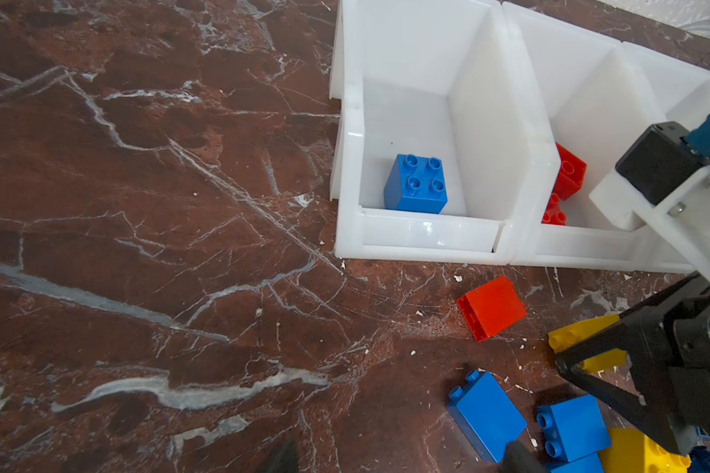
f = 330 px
Operator: If the camera had to face away from the red lego at pixel 493,309, which way would it rotate, left or right?
Robot: left
Operator: Splitting the photo down the middle, which half would be safe to throw away if the blue brick at pixel 490,420 is needed, left or right?
Robot: left
Operator: Which side of the frame, left or right, is free of the blue brick at pixel 490,420?
Robot: left
